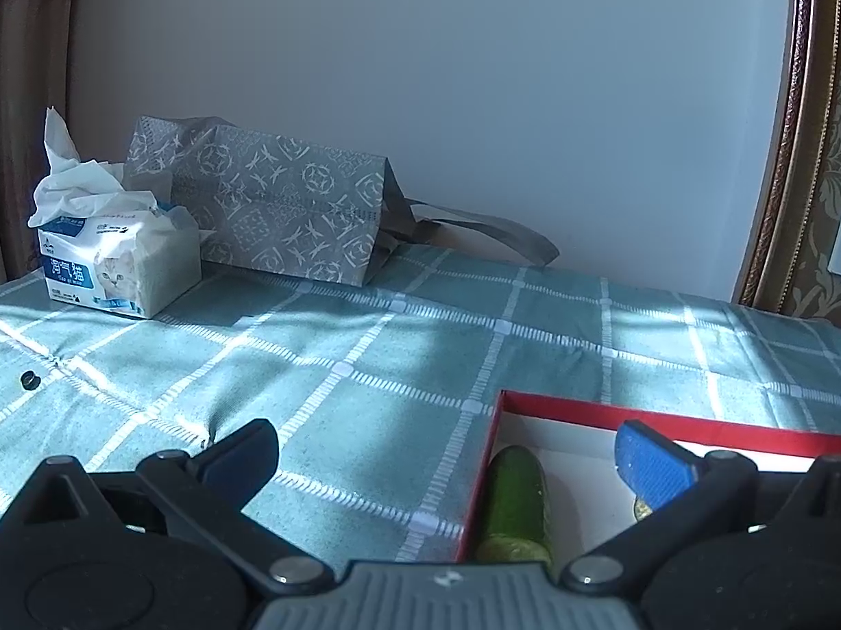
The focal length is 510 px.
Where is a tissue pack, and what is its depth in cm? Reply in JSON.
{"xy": [126, 264], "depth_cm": 33.9}
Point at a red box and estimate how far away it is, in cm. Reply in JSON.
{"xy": [571, 434], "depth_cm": 28.0}
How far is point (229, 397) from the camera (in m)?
0.295
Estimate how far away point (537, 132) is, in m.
0.646
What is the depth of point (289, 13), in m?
0.665
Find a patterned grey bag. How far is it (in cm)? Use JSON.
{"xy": [286, 205], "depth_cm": 45.4}
